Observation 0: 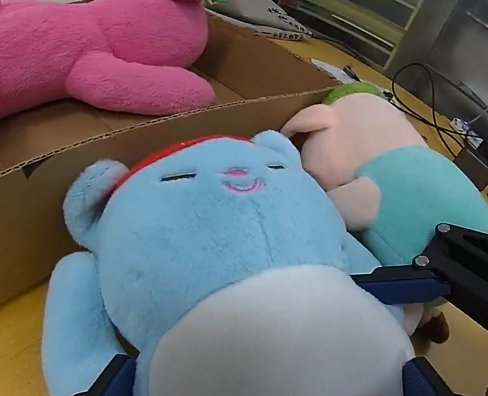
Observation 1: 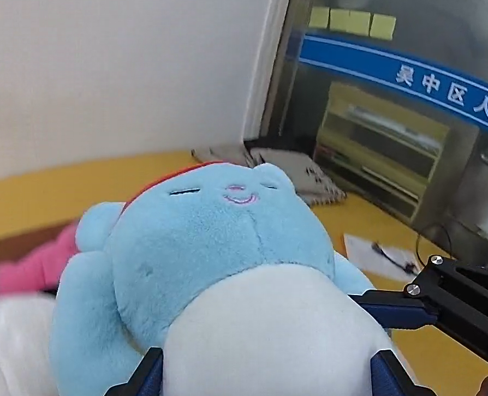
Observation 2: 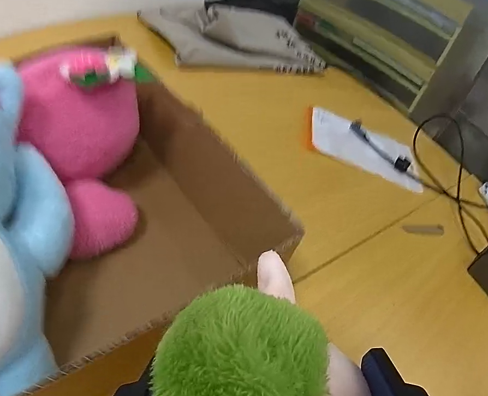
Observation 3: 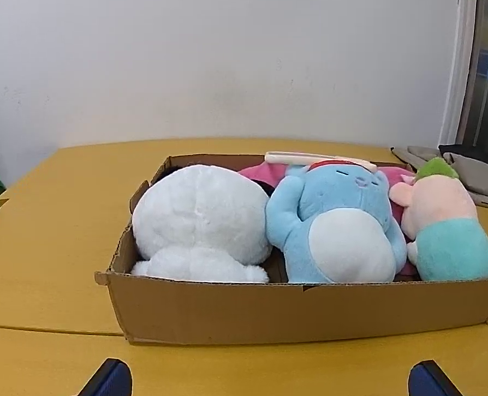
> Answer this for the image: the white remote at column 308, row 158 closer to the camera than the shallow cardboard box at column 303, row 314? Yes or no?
No.
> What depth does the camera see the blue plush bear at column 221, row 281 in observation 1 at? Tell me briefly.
About 11.7 centimeters.
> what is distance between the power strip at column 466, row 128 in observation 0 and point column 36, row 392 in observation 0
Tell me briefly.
Around 79.4 centimeters, point to point.
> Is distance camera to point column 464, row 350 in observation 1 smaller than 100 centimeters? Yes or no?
Yes.
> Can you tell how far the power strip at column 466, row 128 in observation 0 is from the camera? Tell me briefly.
Around 60.0 centimeters.
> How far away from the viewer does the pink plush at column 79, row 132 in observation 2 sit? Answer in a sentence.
It's roughly 22.0 centimeters from the lens.
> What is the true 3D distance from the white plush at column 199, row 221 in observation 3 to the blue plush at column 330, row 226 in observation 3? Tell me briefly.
Somewhere around 12.6 centimeters.
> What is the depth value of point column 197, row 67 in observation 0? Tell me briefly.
Looks like 42.1 centimeters.
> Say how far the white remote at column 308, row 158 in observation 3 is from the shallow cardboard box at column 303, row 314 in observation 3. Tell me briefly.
Estimated: 20.1 centimeters.
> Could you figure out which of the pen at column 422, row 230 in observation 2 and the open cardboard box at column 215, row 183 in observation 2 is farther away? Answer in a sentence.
The farther one is the pen.
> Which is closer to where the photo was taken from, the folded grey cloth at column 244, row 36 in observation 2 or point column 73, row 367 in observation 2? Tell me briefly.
Point column 73, row 367 in observation 2, it seems.
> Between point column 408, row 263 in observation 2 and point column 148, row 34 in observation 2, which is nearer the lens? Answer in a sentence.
Point column 408, row 263 in observation 2 is nearer.
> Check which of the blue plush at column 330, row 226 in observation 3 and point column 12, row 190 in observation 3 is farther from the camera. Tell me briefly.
Farther: point column 12, row 190 in observation 3
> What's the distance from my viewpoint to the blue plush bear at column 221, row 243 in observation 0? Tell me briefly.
Approximately 10.7 centimeters.
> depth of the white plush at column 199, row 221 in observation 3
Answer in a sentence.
It's about 31.6 centimeters away.
